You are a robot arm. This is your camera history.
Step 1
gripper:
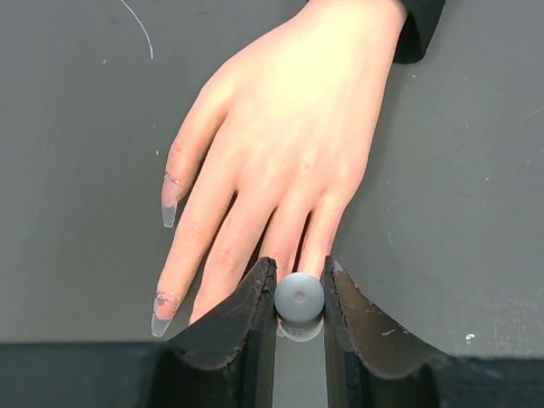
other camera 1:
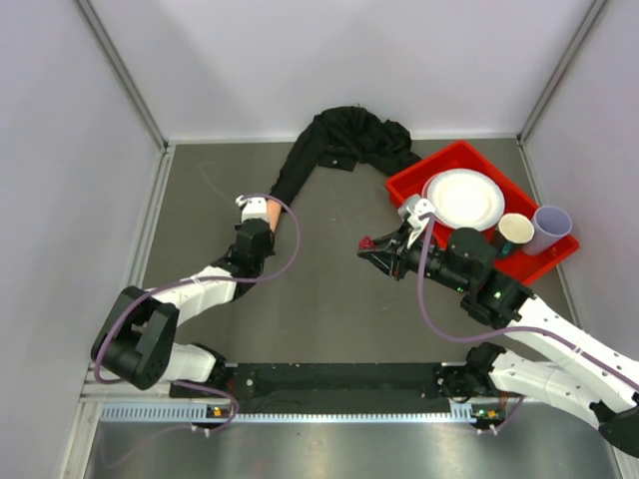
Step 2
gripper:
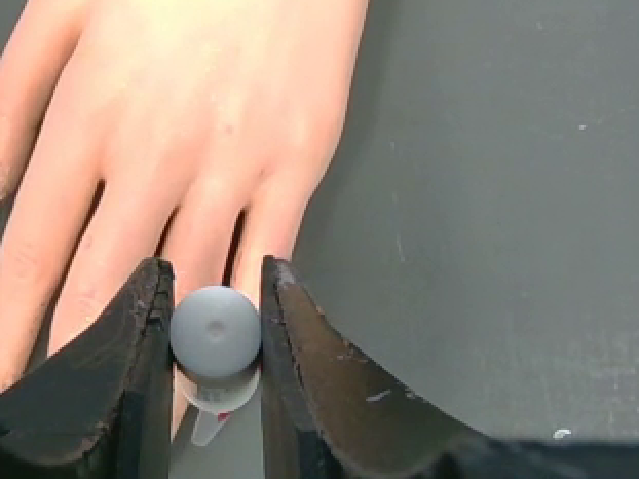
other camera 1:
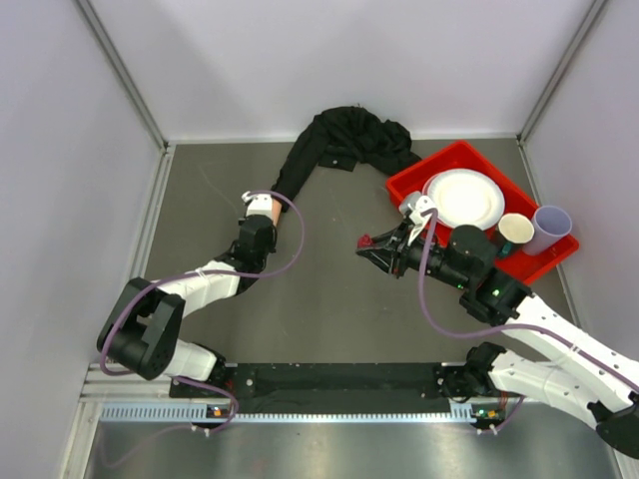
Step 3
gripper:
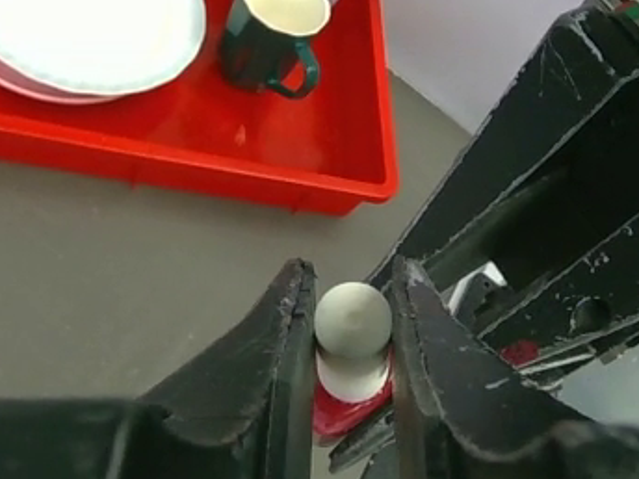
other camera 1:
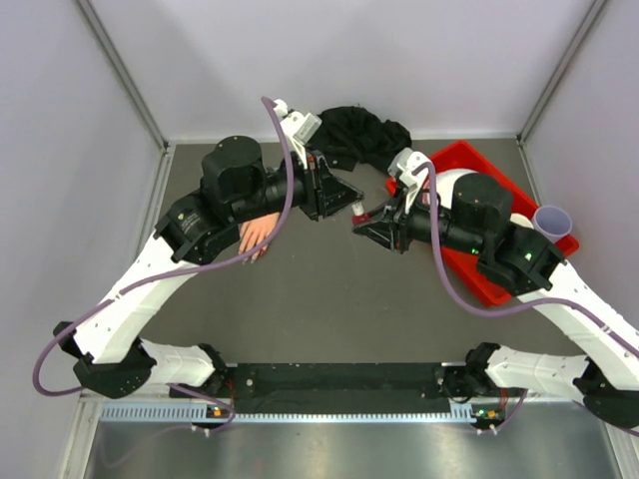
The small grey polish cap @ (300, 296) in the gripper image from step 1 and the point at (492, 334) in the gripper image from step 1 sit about 129 millimeters from each other.
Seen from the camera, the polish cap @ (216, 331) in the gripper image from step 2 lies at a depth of 124 millimeters.
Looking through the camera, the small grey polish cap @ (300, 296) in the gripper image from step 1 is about 122 millimeters away.
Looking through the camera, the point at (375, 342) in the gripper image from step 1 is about 77 millimeters away.
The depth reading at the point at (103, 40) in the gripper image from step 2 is 184 millimeters.
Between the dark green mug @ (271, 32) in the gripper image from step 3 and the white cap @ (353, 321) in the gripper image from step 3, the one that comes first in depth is the white cap.
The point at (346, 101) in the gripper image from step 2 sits 201 millimeters from the camera.
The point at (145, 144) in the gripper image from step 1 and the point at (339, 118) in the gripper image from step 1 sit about 109 millimeters from each other.
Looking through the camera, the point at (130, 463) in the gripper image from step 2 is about 83 millimeters away.
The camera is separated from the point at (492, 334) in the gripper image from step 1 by 200 millimeters.
